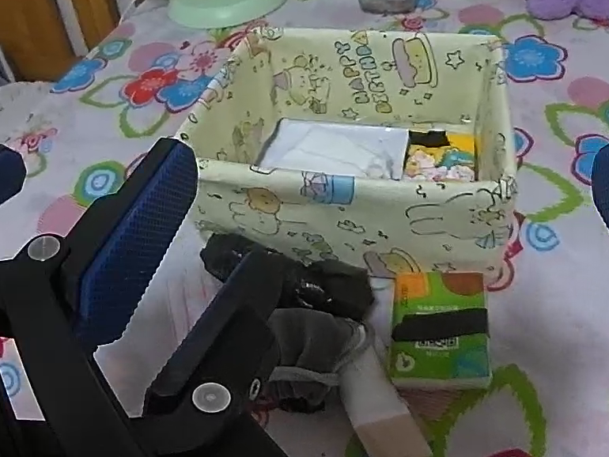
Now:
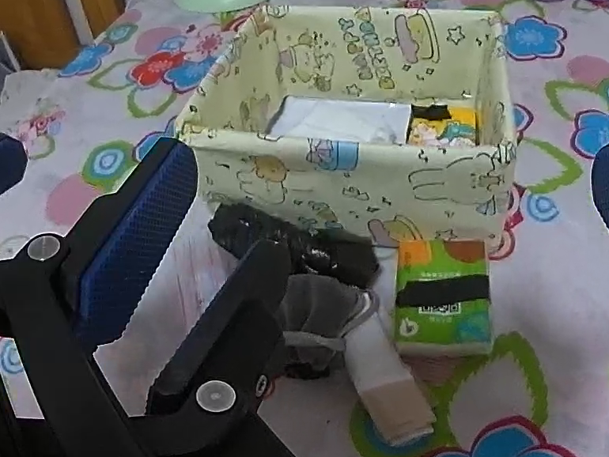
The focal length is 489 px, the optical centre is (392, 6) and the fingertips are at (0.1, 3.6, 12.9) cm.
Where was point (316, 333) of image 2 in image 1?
[310, 368]
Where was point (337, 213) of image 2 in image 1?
[332, 245]
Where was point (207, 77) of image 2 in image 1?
[200, 102]
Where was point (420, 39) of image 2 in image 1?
[418, 63]
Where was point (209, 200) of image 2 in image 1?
[201, 228]
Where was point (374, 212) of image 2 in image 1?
[370, 244]
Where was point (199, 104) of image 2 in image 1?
[191, 132]
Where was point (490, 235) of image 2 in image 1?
[489, 267]
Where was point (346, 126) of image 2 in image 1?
[342, 153]
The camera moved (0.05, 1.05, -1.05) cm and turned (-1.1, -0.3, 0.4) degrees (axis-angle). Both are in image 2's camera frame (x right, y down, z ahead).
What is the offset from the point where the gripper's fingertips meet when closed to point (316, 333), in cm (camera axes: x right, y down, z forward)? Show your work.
Match in image 1: (310, 368)
Lens distortion: too large to triangulate
Depth ≈ 20.3 cm
Right of the camera ≈ -3.9 cm
Down from the camera ≈ 16.4 cm
Offset = (right, down, depth) − fingertips = (-3.9, 16.4, 20.3) − (0.1, 3.6, 12.9) = (-4.0, 12.8, 7.4) cm
If I closed now, would that point be between the fingertips? no
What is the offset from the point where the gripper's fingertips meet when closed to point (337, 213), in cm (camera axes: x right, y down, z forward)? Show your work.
Match in image 1: (332, 245)
Lens distortion: too large to triangulate
Depth ≈ 27.2 cm
Right of the camera ≈ -3.3 cm
Down from the camera ≈ 12.4 cm
Offset = (right, down, depth) − fingertips = (-3.3, 12.4, 27.2) − (0.1, 3.6, 12.9) = (-3.4, 8.8, 14.3) cm
If I closed now, would that point be between the fingertips? no
